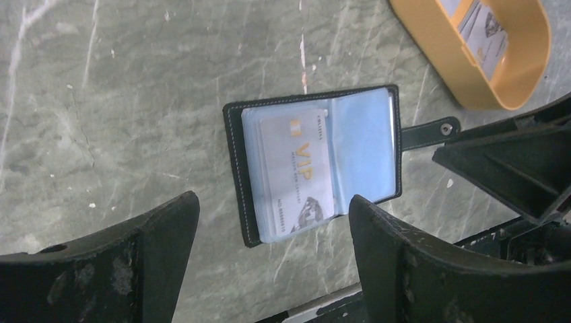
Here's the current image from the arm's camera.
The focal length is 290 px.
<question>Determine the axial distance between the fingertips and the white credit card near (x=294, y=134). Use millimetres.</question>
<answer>66</answer>
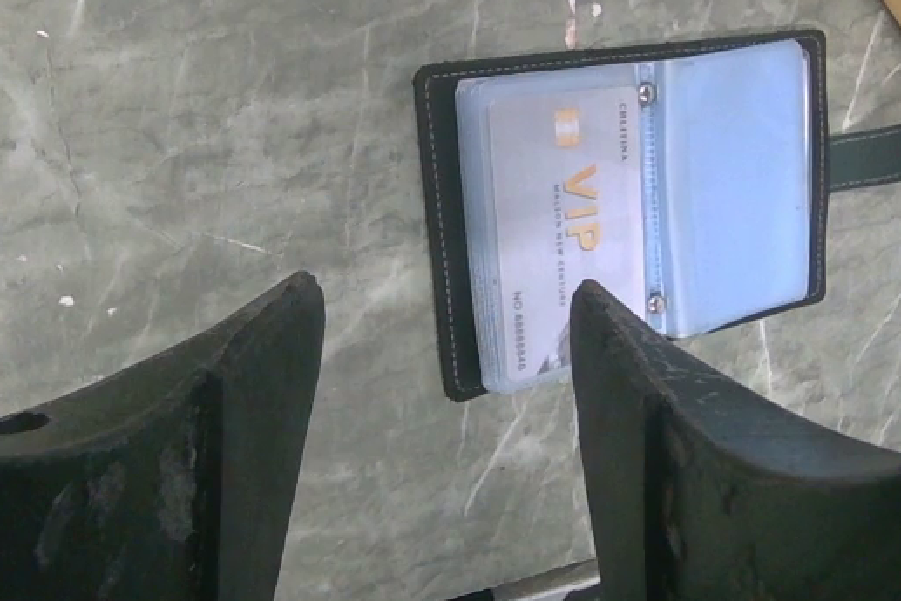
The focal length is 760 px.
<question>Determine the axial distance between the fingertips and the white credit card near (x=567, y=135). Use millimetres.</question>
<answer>79</answer>
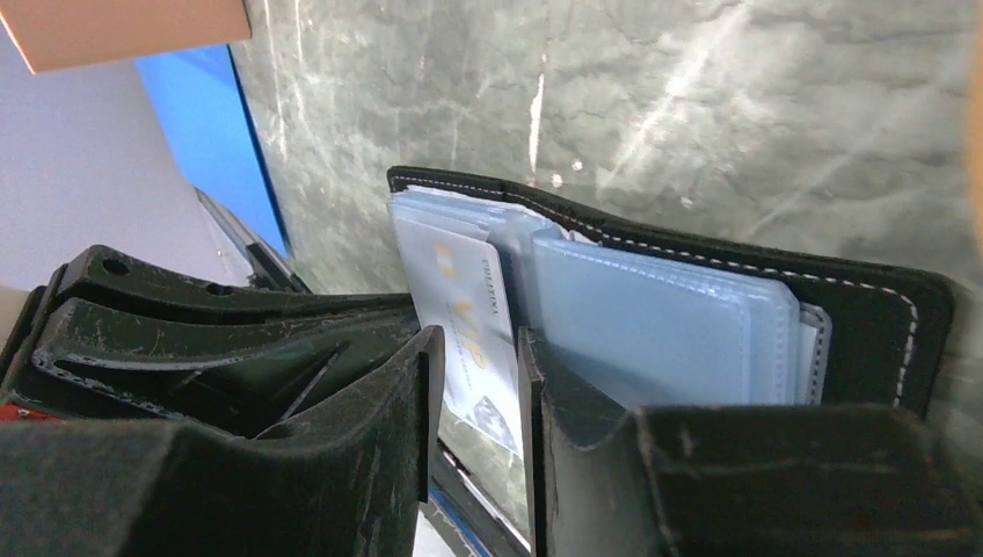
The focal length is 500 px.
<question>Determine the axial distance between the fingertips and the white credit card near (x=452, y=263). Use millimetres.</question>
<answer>21</answer>
